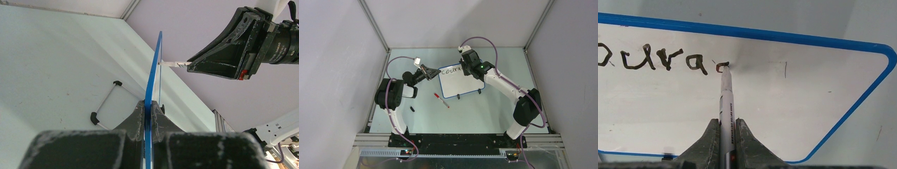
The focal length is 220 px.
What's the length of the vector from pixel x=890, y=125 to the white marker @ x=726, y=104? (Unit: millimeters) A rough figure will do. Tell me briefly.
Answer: About 335 millimeters apart.
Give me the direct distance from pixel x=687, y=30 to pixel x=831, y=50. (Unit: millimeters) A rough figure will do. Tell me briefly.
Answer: Estimated: 110 millimeters.
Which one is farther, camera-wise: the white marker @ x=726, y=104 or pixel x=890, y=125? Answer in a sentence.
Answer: Pixel x=890, y=125 lies farther out.
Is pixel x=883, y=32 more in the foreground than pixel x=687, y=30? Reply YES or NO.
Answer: NO
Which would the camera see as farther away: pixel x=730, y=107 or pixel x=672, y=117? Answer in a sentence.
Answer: Pixel x=672, y=117 lies farther out.
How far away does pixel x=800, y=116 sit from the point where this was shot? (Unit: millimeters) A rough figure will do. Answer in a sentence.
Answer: It's 238 millimeters away.
